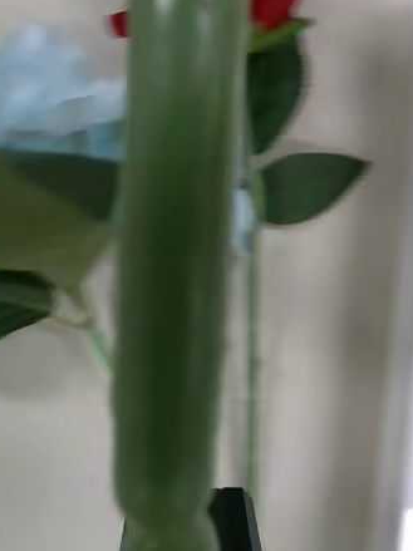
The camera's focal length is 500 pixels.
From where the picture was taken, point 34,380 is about 25.0cm away.
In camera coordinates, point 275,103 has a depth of 22.1cm.
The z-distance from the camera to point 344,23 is 22.6cm.
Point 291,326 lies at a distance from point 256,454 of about 6.7cm.
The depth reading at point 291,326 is 24.3cm.
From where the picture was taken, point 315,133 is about 23.2cm away.
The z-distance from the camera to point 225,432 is 25.0cm.
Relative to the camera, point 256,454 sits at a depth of 25.1cm.
